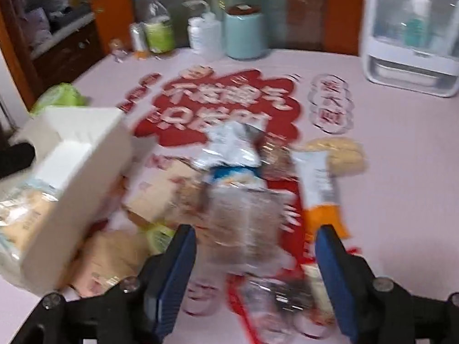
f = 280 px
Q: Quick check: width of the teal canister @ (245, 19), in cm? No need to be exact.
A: ~10 cm
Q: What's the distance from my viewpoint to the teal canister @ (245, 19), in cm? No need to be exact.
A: ~62 cm
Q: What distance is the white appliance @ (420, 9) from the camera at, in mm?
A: ~463 mm
